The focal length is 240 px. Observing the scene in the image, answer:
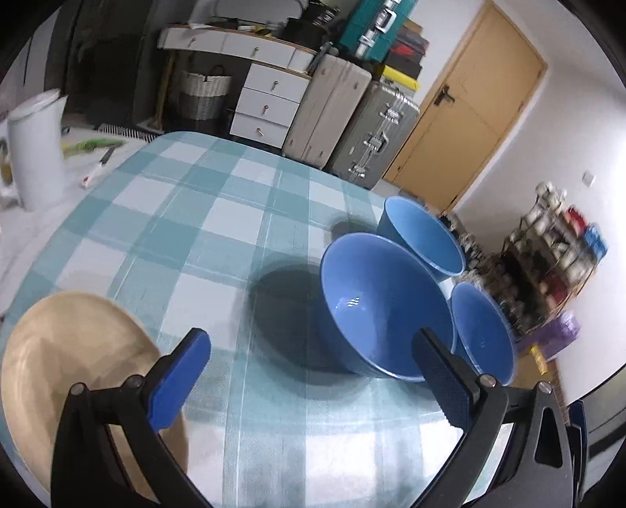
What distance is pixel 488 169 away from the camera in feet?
5.830

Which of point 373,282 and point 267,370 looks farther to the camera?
point 373,282

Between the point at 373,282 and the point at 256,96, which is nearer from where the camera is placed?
the point at 373,282

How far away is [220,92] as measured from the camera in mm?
1113

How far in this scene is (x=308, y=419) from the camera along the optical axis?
0.190 m

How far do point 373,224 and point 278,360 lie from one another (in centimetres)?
33.5

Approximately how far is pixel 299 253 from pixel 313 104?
3.859 feet

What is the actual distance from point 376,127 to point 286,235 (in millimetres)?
1210

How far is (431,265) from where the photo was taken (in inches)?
11.18

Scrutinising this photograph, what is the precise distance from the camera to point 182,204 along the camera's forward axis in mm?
298

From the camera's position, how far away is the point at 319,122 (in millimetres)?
1219

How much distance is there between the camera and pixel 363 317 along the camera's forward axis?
288mm

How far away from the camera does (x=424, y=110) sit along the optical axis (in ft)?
4.901

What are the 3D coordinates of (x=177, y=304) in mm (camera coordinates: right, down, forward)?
(-134, 45, 212)

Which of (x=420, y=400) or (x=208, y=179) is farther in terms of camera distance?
(x=208, y=179)

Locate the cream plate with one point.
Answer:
(66, 351)

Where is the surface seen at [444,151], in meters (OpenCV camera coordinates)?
(1.192, -0.970, 1.739)

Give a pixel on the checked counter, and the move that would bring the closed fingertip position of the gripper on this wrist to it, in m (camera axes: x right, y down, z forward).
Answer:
(188, 219), offset (-0.162, -0.089, 0.156)

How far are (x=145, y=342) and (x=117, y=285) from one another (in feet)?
0.330
